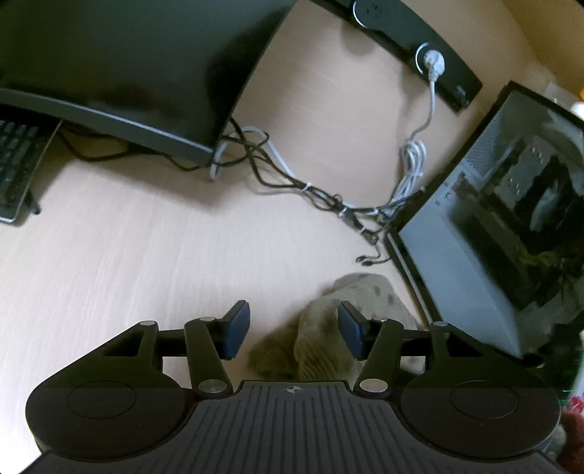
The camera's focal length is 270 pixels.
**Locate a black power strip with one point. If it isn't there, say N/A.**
[420, 47]

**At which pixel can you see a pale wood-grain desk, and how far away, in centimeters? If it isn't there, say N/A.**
[139, 263], 21.0 centimeters

